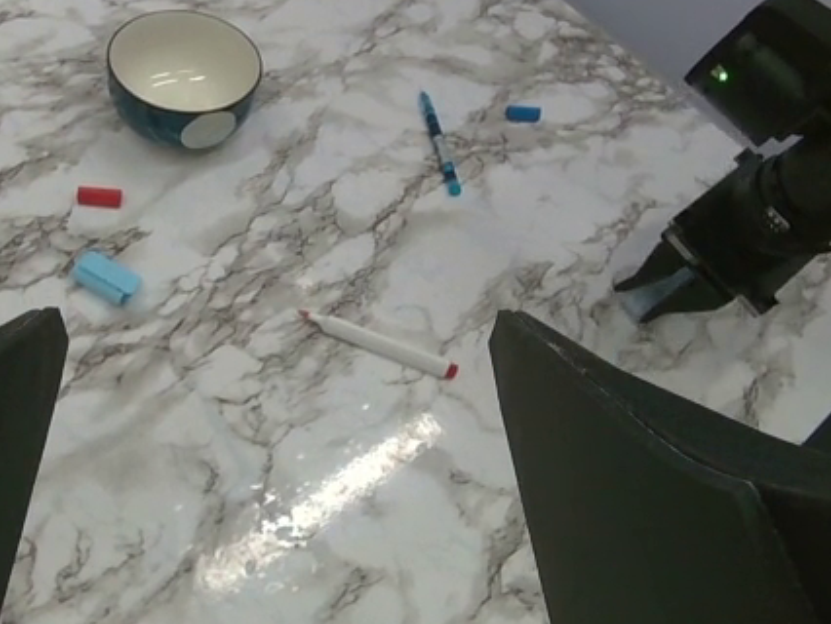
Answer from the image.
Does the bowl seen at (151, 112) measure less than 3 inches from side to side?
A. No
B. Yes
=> A. No
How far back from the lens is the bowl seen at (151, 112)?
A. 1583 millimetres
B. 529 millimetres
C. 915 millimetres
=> B. 529 millimetres
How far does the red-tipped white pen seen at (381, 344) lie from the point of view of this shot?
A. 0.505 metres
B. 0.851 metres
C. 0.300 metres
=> A. 0.505 metres
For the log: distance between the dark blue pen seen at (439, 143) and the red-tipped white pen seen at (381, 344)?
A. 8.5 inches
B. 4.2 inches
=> A. 8.5 inches
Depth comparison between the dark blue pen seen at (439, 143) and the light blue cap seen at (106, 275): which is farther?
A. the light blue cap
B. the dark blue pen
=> B. the dark blue pen
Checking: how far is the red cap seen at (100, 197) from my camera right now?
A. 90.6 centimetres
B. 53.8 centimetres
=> B. 53.8 centimetres
